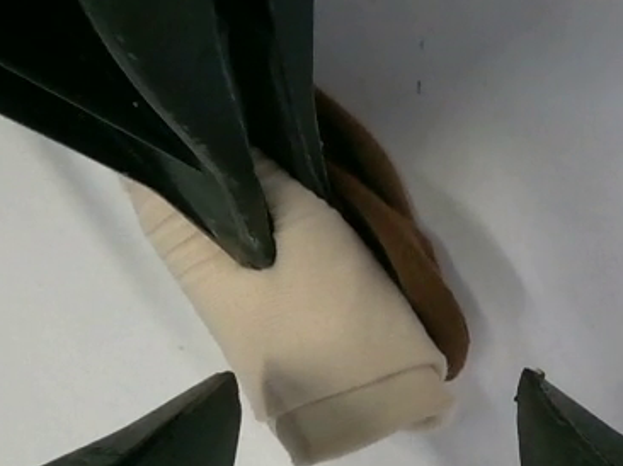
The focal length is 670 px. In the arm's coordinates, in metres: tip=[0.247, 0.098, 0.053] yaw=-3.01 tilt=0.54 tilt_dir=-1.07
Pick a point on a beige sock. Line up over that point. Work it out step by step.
Beige sock: pixel (329, 352)
Going straight down, the gripper lands at: (374, 390)
Error right in the image ≈ -0.010 m
Error up in the image ≈ 0.009 m
Image right, in the arm's axes = (cos(yaw), sin(yaw)) = (cos(-3.01), sin(-3.01)) = (-0.991, -0.131)
Image up, in the arm's axes = (-sin(yaw), cos(yaw)) = (0.131, -0.991)
Move = error right × image right + error up × image up = -0.010 × (-0.991, -0.131) + 0.009 × (0.131, -0.991) = (0.011, -0.008) m
Goal = tip + move = (0.247, 0.098) + (0.011, -0.008) = (0.258, 0.090) m
Distance to move = √(0.011² + (-0.008)²) = 0.014 m
Already lined up (within 0.02 m)? 0.014 < 0.02, so yes
